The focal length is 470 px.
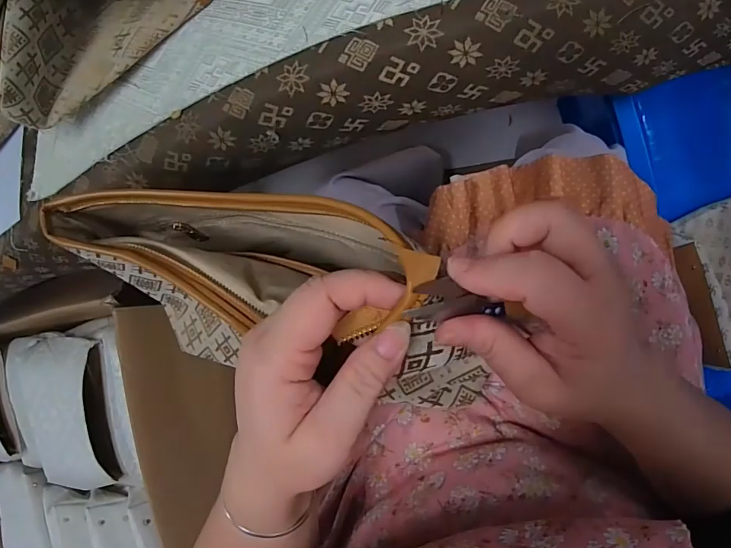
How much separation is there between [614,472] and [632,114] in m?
0.33

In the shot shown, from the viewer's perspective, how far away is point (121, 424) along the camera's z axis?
2.036 feet

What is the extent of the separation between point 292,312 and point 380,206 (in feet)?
0.89

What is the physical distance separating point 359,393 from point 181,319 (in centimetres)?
30.2

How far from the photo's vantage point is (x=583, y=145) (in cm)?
38.6

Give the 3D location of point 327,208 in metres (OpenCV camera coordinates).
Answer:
(-0.018, -0.031, 0.224)

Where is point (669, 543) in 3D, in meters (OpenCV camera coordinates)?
(0.158, 0.142, 0.177)

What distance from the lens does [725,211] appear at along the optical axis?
2.241ft

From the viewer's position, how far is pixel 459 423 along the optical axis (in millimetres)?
374

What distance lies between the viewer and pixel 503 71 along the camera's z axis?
0.968 feet

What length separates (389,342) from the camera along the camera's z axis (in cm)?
19.4

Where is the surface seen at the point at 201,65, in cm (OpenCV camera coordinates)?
(-12.9, -16.3, 32.5)

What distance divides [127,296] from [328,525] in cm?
41.5

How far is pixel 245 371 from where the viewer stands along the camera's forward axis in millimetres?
193

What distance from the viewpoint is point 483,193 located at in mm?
444

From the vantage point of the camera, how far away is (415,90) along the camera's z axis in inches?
12.19
